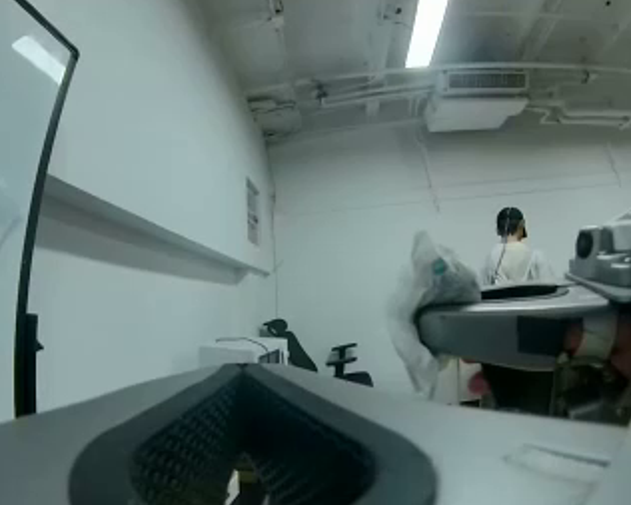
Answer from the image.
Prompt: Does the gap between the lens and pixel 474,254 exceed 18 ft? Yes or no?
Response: No.

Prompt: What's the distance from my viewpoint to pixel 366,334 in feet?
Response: 10.0 ft.

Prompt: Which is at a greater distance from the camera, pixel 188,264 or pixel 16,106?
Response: Pixel 188,264.

